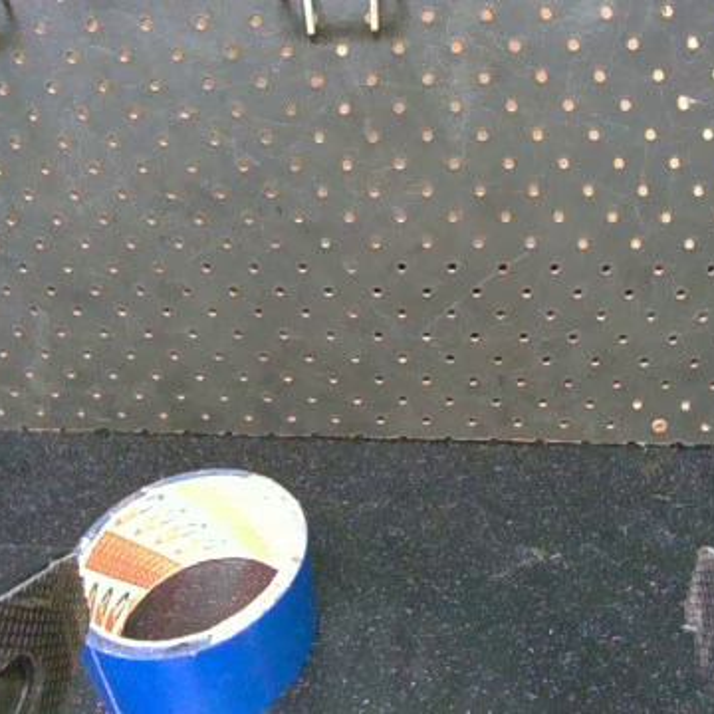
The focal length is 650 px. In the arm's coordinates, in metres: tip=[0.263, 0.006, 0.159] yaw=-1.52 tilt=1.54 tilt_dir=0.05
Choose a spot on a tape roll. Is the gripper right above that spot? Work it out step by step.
Tape roll: pixel (235, 655)
Where the gripper would land: below the picture
Gap right in the picture ≈ -0.056 m
Gap up in the picture ≈ 0.068 m
Picture right, in the arm's axes = (cos(yaw), sin(yaw)) = (cos(-1.52), sin(-1.52)) = (0.051, -0.999)
Picture up, in the arm's axes = (-sin(yaw), cos(yaw)) = (0.999, 0.051)
Move = gap right · picture right + gap up · picture up = -0.056 · (0.051, -0.999) + 0.068 · (0.999, 0.051) = (0.065, 0.059) m
Target = tip + move = (0.263, 0.006) + (0.065, 0.059) = (0.328, 0.065) m
Distance to move = √(0.065² + 0.059²) = 0.088 m
Lined up (within 0.02 m)? 0.088 ≥ 0.02, so no
